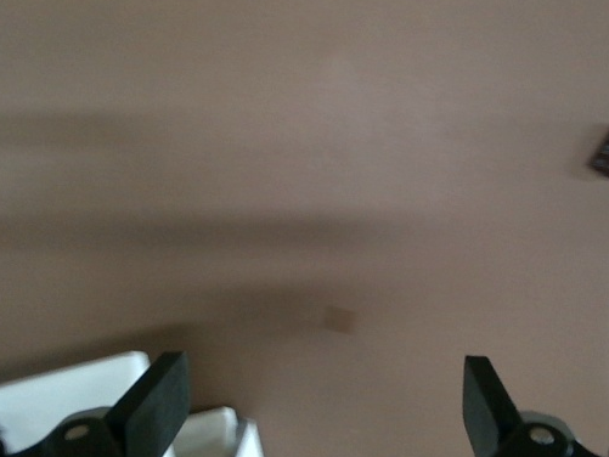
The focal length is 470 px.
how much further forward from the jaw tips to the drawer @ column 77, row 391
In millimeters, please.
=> Close to 137 mm.
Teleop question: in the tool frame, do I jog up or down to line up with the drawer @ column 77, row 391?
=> It's down in the gripper's frame.
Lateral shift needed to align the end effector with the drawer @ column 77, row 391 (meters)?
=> Best guess: 0.175 m to the left.
